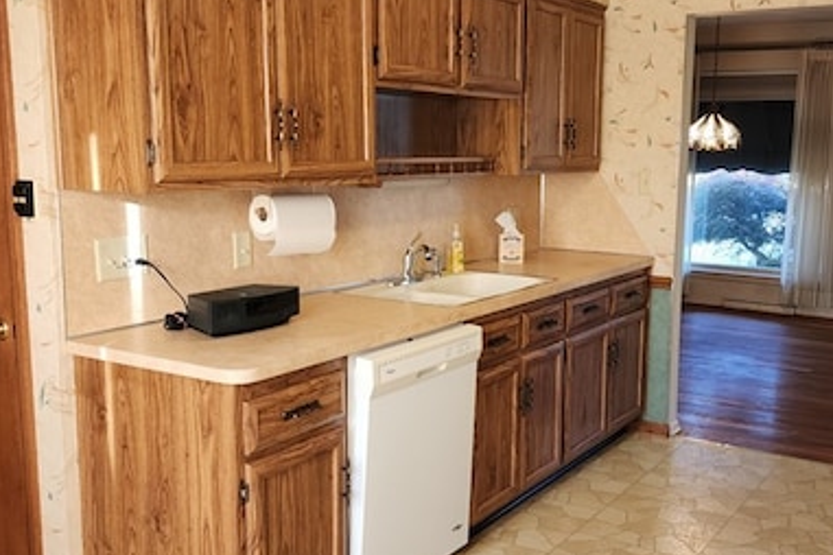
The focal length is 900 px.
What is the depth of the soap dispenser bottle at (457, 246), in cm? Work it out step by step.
Endpoints: (456, 224), (456, 273)
Real span ≈ 21.8 cm
Span in the image = 273 - 224 = 49 px
Distance from the camera = focal length · real span / span in the image = 900 · 21.8 / 49 = 400.4 cm
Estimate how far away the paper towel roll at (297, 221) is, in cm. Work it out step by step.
Endpoints: (248, 224), (337, 224)
Real span ≈ 28.4 cm
Span in the image = 337 - 248 = 89 px
Distance from the camera = focal length · real span / span in the image = 900 · 28.4 / 89 = 287.2 cm
